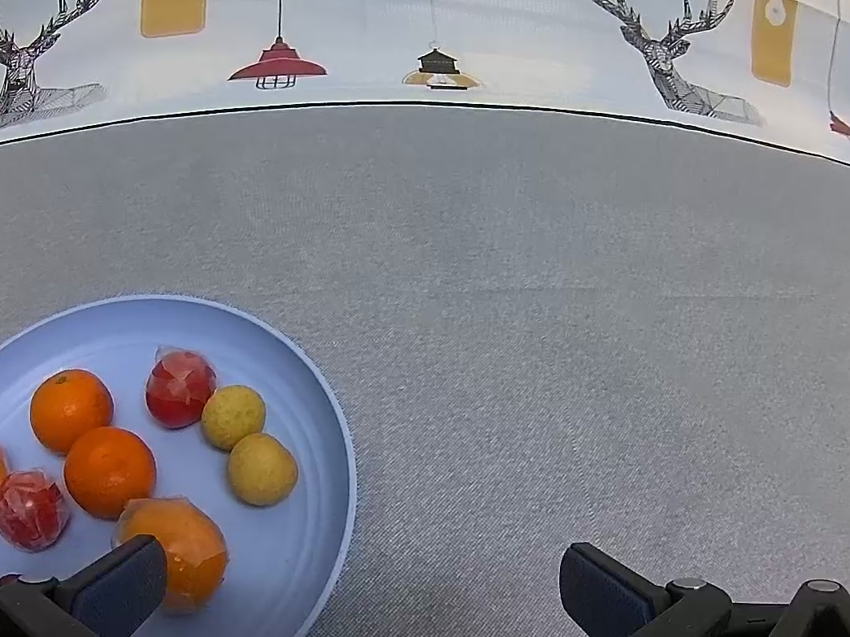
Imagine arms parked at each side of the frame. Which arm, right or left, would need to stretch more to reach the grey cloth at (736, 365)? left
After turning this image 90 degrees to the left, is the grey cloth at (736, 365) in the bottom or top half? top
Which half of a mirrored copy of this photo contains the part of the blue plate at (289, 548), right or left? right
